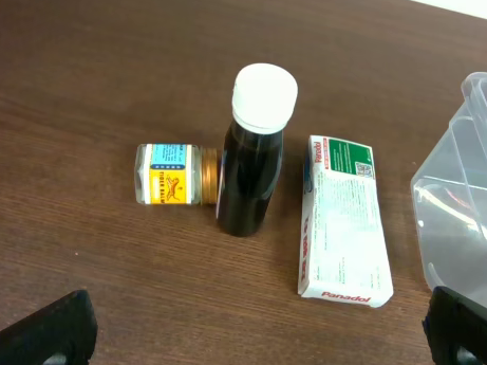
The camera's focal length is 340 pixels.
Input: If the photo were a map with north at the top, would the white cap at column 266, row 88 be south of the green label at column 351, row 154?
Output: no
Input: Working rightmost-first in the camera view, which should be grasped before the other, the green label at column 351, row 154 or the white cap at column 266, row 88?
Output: the green label
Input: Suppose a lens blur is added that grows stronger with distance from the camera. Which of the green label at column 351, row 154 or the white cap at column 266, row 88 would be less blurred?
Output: the white cap
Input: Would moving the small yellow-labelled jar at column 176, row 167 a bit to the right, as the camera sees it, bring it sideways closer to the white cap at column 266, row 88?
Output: yes
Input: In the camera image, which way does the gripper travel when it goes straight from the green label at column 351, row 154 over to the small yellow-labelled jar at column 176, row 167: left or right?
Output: left
